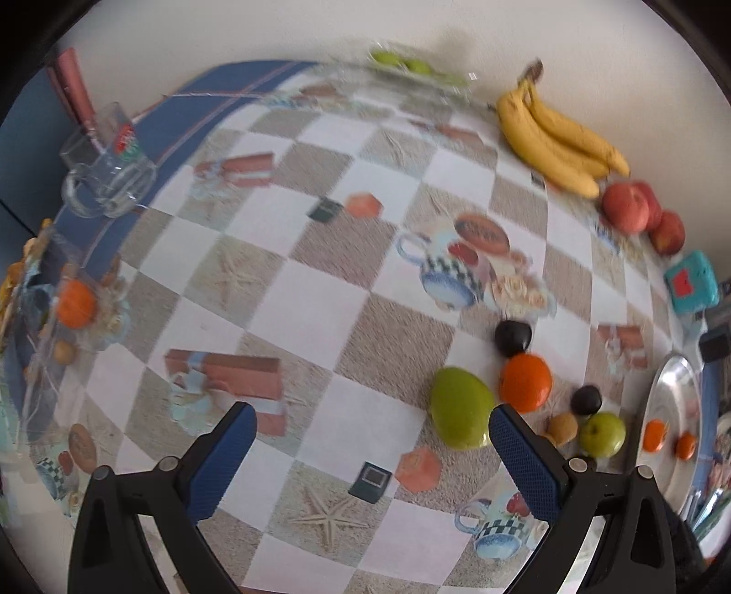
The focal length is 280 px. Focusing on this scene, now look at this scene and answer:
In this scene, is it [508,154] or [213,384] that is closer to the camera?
[213,384]

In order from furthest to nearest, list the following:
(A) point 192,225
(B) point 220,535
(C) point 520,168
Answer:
(C) point 520,168
(A) point 192,225
(B) point 220,535

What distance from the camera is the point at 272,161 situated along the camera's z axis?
0.226 m

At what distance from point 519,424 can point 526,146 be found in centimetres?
31.4

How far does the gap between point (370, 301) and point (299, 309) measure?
4.9cm

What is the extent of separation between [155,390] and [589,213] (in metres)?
0.479

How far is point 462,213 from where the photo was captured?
224mm

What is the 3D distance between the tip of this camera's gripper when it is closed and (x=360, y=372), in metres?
0.047

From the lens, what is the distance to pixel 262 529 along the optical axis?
0.138m

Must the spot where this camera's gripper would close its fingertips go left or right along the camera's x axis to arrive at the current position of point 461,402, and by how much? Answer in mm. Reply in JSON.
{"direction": "right", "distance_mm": 51}

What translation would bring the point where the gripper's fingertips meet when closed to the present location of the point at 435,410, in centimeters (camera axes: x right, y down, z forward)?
(3.8, 1.6, 2.3)

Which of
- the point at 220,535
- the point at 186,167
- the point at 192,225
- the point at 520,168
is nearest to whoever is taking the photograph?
the point at 220,535

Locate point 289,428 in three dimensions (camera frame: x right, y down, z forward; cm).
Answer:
(-5.0, 6.7, 16.1)

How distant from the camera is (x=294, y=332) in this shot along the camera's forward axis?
0.181 metres

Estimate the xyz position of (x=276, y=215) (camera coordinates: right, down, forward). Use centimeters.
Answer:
(-7.6, -8.7, 20.9)

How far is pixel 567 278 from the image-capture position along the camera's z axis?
216 millimetres

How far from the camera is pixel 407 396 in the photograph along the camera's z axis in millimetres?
175

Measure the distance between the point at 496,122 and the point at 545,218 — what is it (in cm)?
18.7

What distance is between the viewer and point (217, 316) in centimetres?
17.9

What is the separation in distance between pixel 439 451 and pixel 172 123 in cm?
50.8

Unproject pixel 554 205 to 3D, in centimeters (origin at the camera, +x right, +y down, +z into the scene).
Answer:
(20.4, -12.9, 24.3)

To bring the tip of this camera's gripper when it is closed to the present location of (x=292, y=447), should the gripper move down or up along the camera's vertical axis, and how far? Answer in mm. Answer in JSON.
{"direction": "down", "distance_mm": 43}

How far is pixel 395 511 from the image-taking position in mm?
150

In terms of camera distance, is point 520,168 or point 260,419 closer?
point 260,419

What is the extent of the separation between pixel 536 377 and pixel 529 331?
40mm

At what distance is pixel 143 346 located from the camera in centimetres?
16.5
